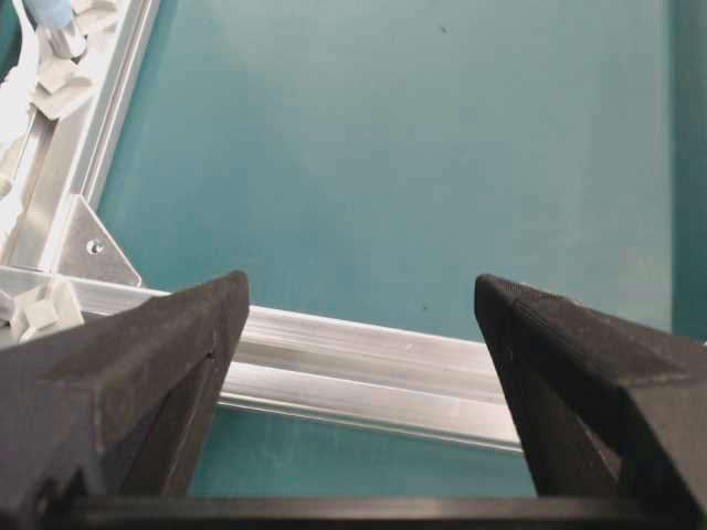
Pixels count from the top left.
- Give me the range from the camera to the spot at pixel 74,245. Tell me briefly.
- Maybe 23.3 centimetres.
- Give me the range from the camera to the spot at pixel 461,317. Tell me briefly.
- Maybe 25.7 centimetres.
- Give me the range from the camera to the spot at pixel 570,67. Tell me briefly.
- Maybe 29.6 centimetres.
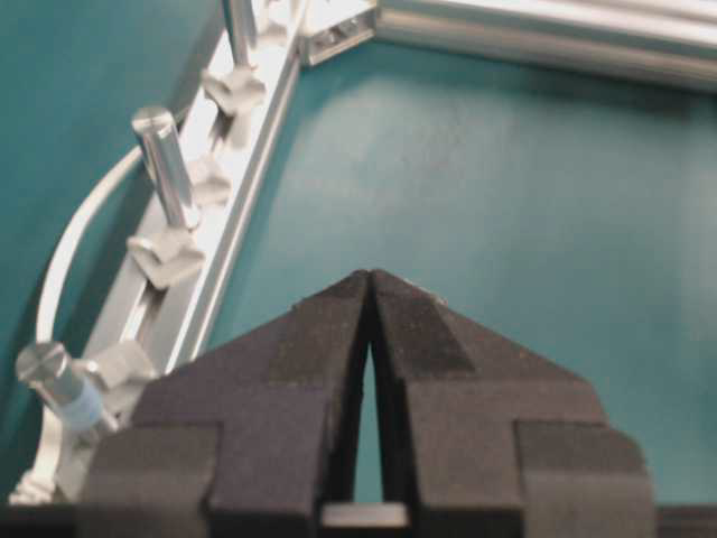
- Give me the range from the camera to the spot at pixel 197,290. Tell me briefly.
- Maybe 24.3 centimetres.
- Give me the range from the camera to the spot at pixel 105,276. Tell me briefly.
- Maybe 28.2 centimetres.
- Give me the range from the camera to the spot at pixel 487,269. Tell me briefly.
- Maybe 28.6 centimetres.
